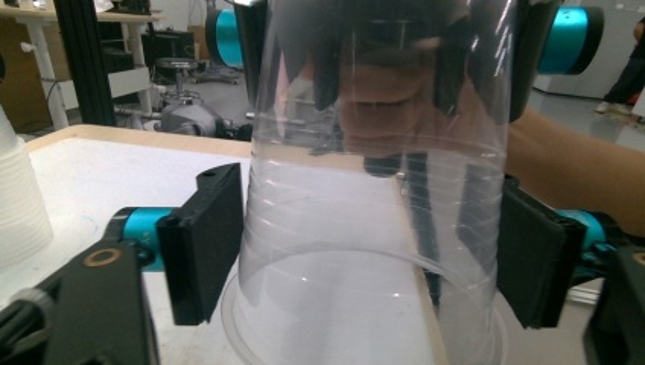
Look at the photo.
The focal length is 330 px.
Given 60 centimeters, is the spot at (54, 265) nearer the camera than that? Yes
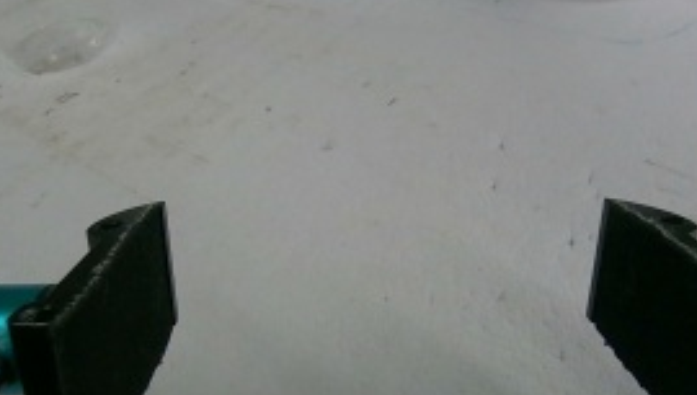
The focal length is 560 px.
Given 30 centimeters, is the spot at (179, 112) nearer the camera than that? Yes
